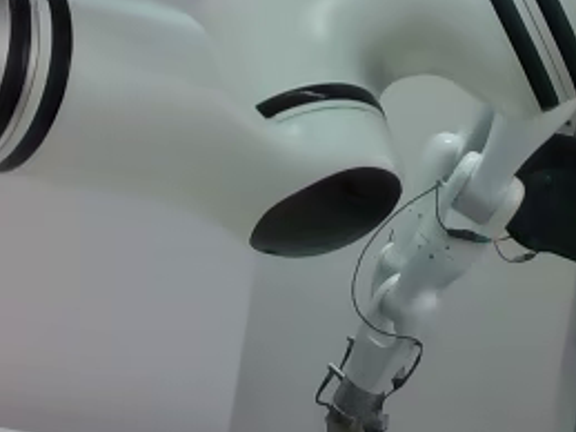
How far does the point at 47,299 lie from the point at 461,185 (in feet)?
3.686

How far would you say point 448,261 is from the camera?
1851 millimetres

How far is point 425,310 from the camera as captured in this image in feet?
6.109

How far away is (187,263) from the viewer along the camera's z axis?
2.549ft

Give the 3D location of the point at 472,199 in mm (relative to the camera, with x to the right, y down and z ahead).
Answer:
(248, -23, 1827)

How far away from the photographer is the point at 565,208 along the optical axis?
1901mm

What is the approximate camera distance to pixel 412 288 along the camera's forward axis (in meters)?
1.859

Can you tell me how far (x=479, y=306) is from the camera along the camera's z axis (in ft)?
8.634

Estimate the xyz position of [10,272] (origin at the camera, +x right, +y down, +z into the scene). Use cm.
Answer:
(-15.8, 3.2, 77.5)

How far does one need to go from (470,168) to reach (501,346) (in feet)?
2.876

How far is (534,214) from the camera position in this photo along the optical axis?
191.0 cm

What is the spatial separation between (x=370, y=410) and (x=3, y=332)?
1.156 meters

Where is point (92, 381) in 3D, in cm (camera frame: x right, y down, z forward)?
(-11.2, 9.5, 78.4)

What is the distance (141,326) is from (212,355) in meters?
0.044

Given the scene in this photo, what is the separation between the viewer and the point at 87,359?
2.566 ft

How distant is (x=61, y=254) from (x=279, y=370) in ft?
6.167

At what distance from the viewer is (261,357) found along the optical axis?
2.623 m
